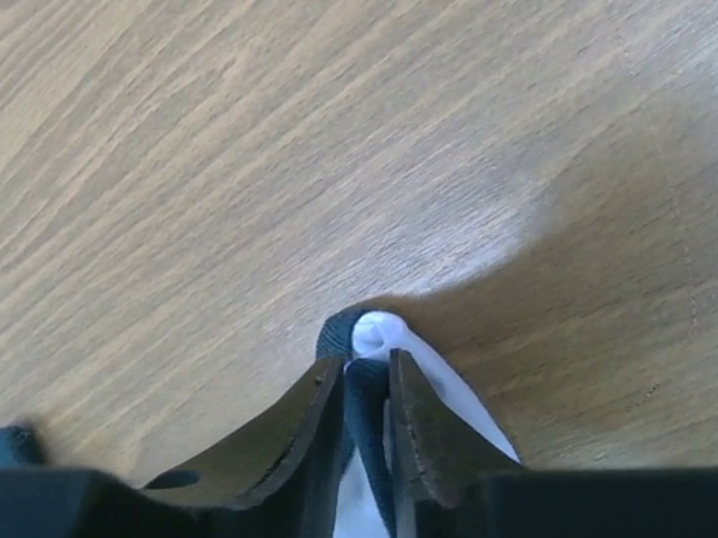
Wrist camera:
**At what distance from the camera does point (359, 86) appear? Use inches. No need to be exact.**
6 in

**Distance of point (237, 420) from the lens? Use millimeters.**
202 mm

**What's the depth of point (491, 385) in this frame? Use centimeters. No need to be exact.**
16 cm

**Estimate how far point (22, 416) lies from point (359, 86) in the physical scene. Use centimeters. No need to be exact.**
20 cm

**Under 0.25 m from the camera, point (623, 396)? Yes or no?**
yes

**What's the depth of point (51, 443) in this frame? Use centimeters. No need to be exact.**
25 cm

